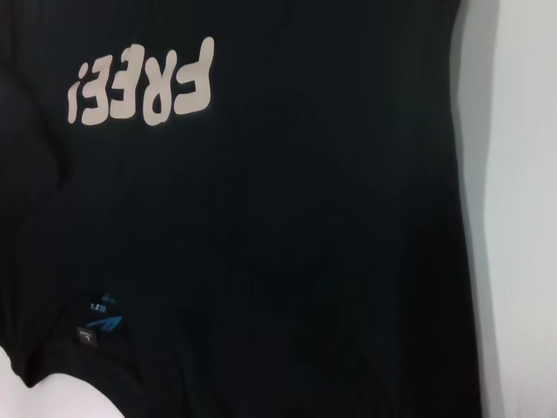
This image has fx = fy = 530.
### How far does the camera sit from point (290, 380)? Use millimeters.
257 millimeters.

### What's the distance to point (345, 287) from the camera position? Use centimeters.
Looks like 24.4 centimeters.

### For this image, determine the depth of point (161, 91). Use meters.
I'd estimate 0.359 meters.

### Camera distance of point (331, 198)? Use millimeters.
The camera is 256 millimeters from point (331, 198).

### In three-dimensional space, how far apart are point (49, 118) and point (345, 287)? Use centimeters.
Estimated: 33.6 centimeters.

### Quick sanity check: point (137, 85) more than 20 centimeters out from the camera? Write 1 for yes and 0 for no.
1

